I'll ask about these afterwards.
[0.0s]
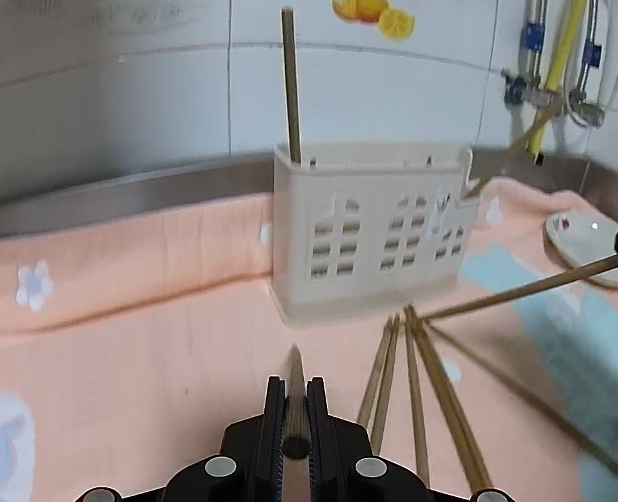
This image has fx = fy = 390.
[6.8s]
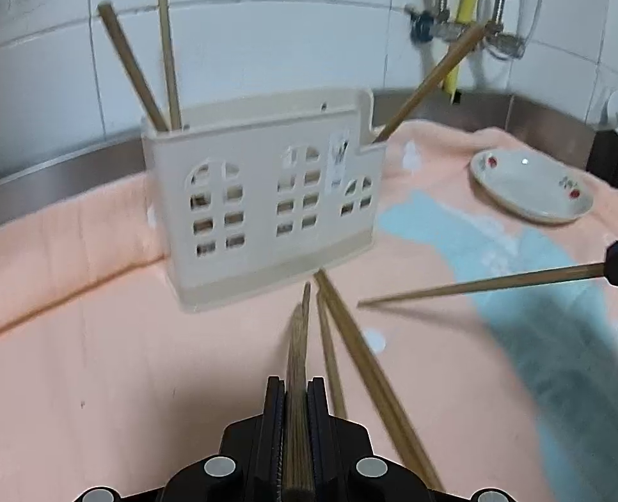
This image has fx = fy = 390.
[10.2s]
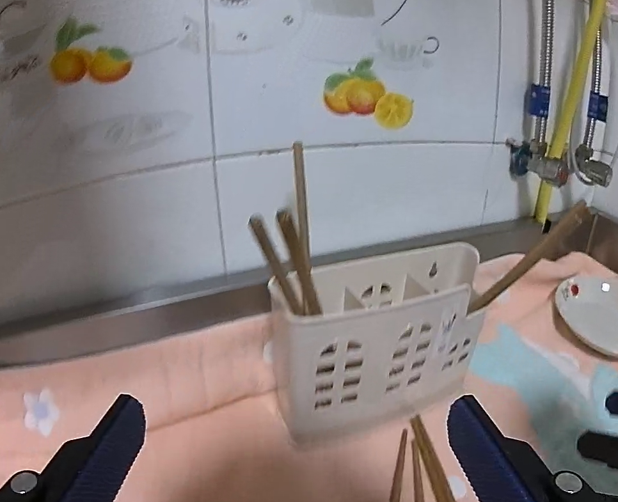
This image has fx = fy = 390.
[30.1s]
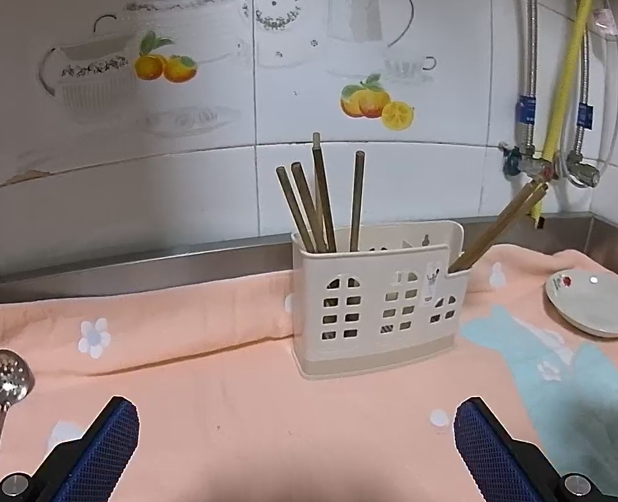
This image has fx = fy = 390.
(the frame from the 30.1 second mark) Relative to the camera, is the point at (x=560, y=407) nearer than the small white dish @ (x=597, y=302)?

Yes

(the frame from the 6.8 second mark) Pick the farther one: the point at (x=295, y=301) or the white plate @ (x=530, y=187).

The white plate @ (x=530, y=187), I'd say.

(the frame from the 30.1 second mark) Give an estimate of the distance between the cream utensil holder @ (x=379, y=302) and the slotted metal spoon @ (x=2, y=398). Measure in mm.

Approximately 431 mm.

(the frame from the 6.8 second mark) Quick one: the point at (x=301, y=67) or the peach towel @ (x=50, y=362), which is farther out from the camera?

The point at (x=301, y=67) is farther.

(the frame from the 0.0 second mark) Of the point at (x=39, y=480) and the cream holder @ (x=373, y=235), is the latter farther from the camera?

Yes

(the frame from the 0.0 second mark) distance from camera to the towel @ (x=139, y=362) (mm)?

It's about 284 mm away.

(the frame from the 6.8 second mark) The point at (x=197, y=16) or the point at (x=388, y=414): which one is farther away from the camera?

The point at (x=197, y=16).

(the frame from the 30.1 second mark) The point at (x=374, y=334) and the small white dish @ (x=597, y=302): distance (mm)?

422 mm

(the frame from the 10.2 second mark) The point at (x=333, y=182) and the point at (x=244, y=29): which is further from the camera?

That would be the point at (x=333, y=182).

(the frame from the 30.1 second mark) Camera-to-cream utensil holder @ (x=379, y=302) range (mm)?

Looks like 378 mm.

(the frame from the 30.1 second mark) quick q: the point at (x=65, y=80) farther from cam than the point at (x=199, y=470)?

Yes

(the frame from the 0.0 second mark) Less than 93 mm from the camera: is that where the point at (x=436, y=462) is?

No

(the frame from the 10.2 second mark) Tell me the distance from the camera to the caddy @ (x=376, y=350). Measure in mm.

About 282 mm from the camera.

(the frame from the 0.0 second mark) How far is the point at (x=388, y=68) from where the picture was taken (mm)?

It's roughly 390 mm from the lens.

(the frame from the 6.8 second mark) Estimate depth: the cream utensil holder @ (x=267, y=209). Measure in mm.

280 mm, roughly.

